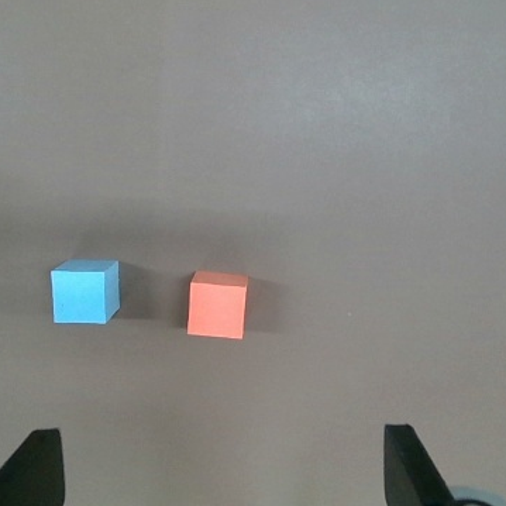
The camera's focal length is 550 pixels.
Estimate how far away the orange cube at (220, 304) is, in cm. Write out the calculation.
True size ≈ 6.0 cm
Edges: (189, 302), (244, 307)
Apparent size = √((244 − 189)² + (307 − 302)²) = 55 px
Distance from the camera = focal length × true size / apparent size = 550 × 6.0 / 55 = 60.0 cm
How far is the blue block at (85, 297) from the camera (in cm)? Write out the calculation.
True size ≈ 7.2 cm
Edges: (85, 260), (85, 323)
Apparent size = 323 − 260 = 63 px
Distance from the camera = focal length × true size / apparent size = 550 × 7.2 / 63 = 62.9 cm
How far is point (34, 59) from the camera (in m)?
0.613
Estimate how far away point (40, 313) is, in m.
0.663
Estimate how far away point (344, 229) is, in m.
0.644
